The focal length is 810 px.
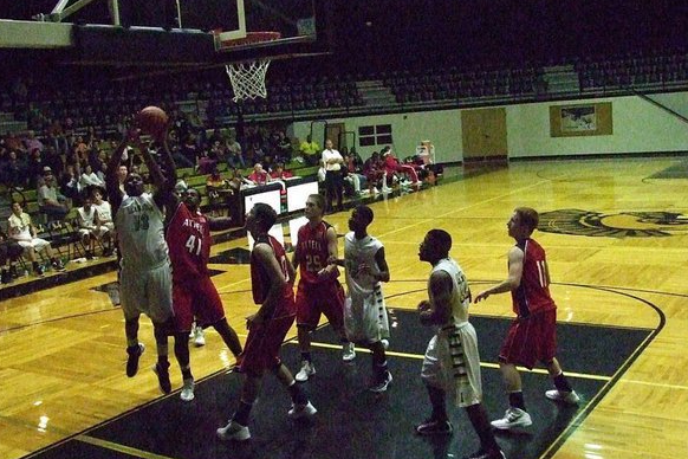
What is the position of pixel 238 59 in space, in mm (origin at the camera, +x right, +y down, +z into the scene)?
(-761, -1218, 5804)

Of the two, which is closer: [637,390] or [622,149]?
[637,390]

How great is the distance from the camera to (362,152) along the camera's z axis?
28918 mm

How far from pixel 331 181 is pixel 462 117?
11.9m

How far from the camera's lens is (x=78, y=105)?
19.6 meters

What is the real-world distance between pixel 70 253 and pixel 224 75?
1107cm

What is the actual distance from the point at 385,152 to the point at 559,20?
8.85 metres

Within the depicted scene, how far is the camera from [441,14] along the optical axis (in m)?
27.3

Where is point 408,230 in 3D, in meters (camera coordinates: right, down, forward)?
(1.13, 0.01, 14.37)

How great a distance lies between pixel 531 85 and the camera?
28.4 metres

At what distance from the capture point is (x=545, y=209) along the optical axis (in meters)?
15.5

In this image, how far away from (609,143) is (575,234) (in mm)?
15722

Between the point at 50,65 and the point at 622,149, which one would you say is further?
the point at 622,149

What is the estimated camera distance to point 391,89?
98.3 ft

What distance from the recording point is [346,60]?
2881 cm

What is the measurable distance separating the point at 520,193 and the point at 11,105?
11.9 metres

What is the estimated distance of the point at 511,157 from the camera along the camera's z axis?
94.3 feet

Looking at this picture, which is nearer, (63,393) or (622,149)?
(63,393)

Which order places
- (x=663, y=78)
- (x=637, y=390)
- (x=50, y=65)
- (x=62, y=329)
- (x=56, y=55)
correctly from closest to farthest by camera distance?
(x=56, y=55) < (x=637, y=390) < (x=62, y=329) < (x=50, y=65) < (x=663, y=78)

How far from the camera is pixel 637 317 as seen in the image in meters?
7.91

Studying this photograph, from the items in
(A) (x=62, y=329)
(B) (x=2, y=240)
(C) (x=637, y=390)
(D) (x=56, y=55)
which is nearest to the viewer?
(D) (x=56, y=55)

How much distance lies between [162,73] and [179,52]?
21.5 inches

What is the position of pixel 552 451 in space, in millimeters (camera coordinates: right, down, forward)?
(1270, 1352, 4987)
